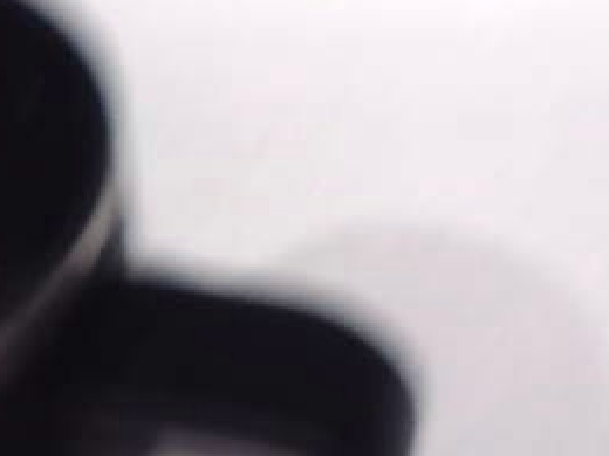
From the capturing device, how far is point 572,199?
270 mm

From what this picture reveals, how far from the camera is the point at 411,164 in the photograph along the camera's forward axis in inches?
10.98

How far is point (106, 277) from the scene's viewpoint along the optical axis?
10.6 centimetres

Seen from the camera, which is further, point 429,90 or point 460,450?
point 429,90

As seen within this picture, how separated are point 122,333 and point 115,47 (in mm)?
222

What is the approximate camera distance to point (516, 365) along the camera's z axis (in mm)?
230

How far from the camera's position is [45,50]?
0.13 meters

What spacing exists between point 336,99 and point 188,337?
0.20 meters

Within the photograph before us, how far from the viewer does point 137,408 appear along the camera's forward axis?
0.328 ft

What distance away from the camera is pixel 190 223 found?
0.857 feet

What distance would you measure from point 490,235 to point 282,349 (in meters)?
0.16

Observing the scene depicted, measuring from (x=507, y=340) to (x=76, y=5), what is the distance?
0.17m

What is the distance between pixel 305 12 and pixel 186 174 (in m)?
0.08

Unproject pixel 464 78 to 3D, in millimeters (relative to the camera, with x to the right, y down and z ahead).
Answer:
(47, -44, 308)

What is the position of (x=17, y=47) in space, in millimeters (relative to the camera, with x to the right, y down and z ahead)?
(-34, -22, 133)

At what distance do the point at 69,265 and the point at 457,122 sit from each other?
20.5 cm

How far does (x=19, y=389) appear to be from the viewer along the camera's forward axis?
0.10 metres

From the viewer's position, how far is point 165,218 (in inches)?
10.33

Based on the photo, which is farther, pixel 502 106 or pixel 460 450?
pixel 502 106

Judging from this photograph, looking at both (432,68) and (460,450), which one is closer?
(460,450)

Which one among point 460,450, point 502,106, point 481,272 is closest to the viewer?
point 460,450

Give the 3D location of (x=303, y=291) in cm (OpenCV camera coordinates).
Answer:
(0.0, 1.4, 24.5)

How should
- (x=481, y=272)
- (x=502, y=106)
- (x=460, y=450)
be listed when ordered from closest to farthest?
(x=460, y=450), (x=481, y=272), (x=502, y=106)
